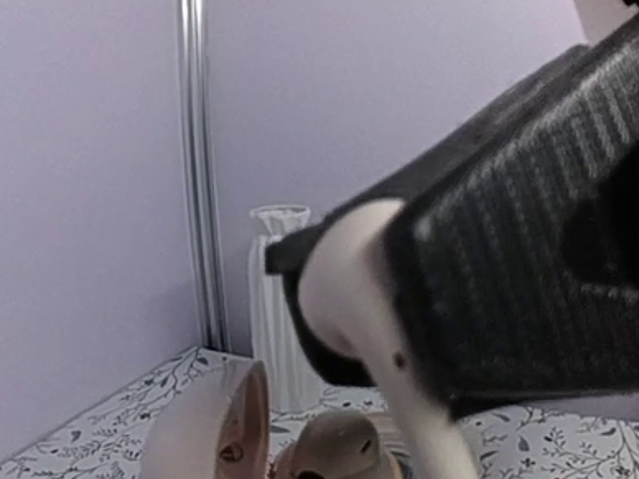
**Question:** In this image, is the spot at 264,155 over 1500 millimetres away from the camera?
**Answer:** nope

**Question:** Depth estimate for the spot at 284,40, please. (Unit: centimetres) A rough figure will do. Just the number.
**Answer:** 73

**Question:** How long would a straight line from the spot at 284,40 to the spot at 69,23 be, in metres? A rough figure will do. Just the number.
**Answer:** 0.28

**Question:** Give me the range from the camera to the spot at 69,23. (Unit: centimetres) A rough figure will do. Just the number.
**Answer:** 60

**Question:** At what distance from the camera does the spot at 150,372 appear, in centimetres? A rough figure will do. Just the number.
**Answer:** 77

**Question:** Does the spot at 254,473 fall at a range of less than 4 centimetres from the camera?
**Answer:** nope

